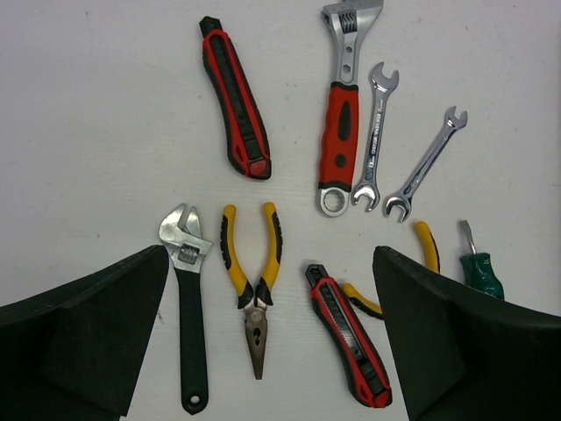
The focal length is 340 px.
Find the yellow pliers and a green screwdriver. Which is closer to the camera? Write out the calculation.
Yellow pliers: at (255, 317), depth ≈ 31.6 cm
Green screwdriver: at (478, 267), depth ≈ 34.8 cm
Depths: 31.6 < 34.8
Closer: yellow pliers
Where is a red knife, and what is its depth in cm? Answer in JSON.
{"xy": [346, 338], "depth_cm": 32.6}
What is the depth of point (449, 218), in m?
0.369
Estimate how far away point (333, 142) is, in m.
0.333
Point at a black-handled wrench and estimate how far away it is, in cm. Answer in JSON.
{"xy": [186, 307], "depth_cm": 30.8}
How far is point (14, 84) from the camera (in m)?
0.297
